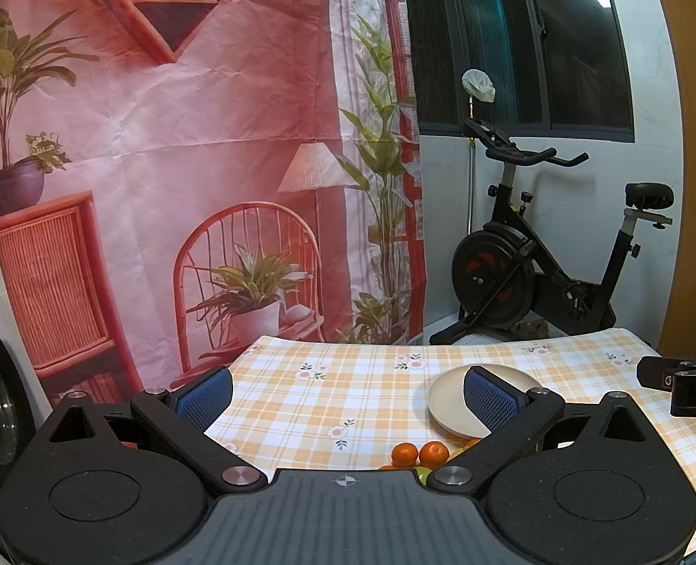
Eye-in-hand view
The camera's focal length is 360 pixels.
> Which one is more in the foreground, pixel (406, 138) or the plate at (446, 404)?
A) the plate at (446, 404)
B) pixel (406, 138)
A) the plate at (446, 404)
> Not the pixel distance, the real one: how far is the plate at (446, 404) from pixel (635, 154)?
A) 254.9cm
B) 465.5cm
C) 139.6cm
C) 139.6cm
> Not the pixel distance, the real one: how far is pixel (192, 120) from pixel (450, 326)?
A) 104.5cm
B) 150.6cm
C) 217.0cm
B) 150.6cm
> Guess how far pixel (206, 314) is from the lens.
A) 51.2cm
B) 34.8cm
C) 75.3cm
C) 75.3cm
> Is pixel (268, 315) nearer the camera than pixel (635, 154), or is it the reverse?
A) pixel (635, 154)
B) pixel (268, 315)
B) pixel (268, 315)
> Where along the depth axis is pixel (450, 326), counting from the camera?
A) 176.1cm
B) 258.1cm
A) 176.1cm
